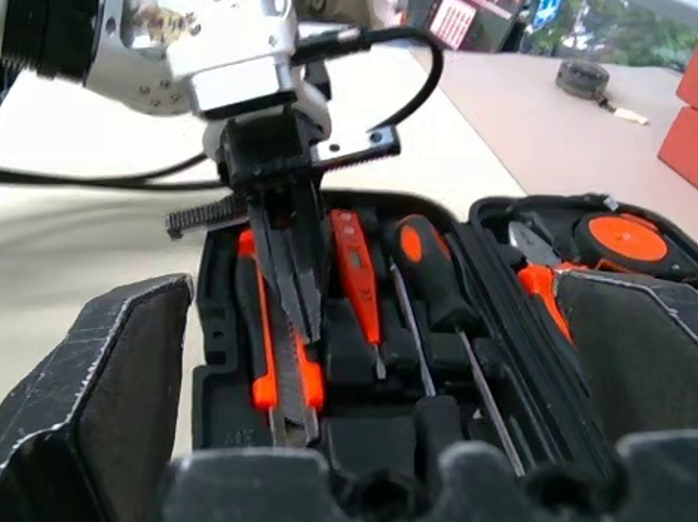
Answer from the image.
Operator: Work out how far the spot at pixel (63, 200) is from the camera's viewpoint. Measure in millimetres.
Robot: 353 millimetres
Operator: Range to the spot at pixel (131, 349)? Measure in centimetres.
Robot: 7.1 centimetres
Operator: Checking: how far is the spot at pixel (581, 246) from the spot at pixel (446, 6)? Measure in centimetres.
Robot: 81.5 centimetres
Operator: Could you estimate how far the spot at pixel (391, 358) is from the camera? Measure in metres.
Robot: 0.244 metres
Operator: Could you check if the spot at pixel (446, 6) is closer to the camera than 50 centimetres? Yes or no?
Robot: no
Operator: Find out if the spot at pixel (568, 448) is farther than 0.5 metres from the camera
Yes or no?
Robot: no
